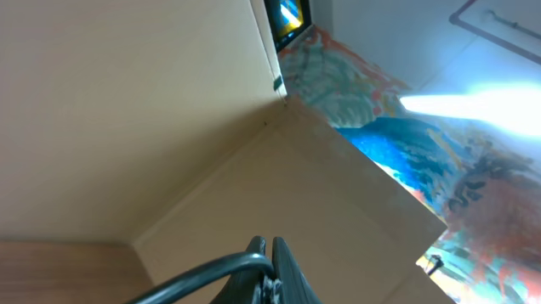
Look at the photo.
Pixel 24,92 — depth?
0.44 metres.
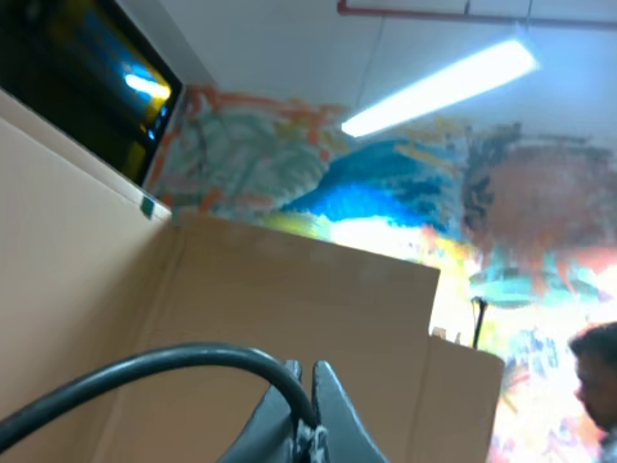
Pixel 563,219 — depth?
2.33 metres.
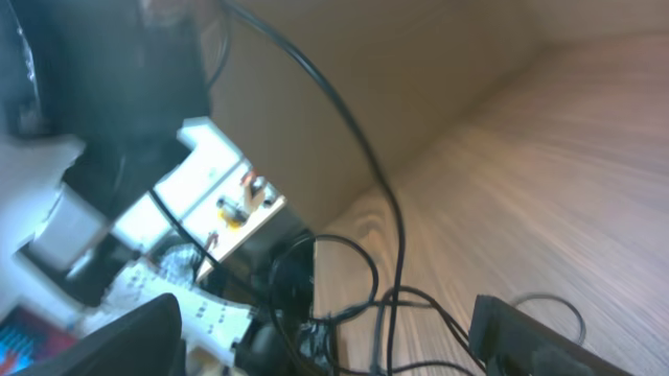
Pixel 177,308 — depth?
0.09 metres.
